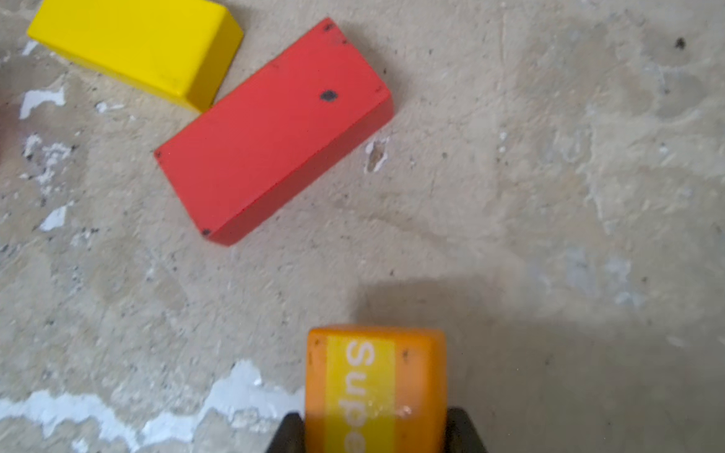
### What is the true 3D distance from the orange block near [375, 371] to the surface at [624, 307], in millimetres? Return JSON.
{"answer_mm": 67}

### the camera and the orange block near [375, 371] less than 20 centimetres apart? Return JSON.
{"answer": true}

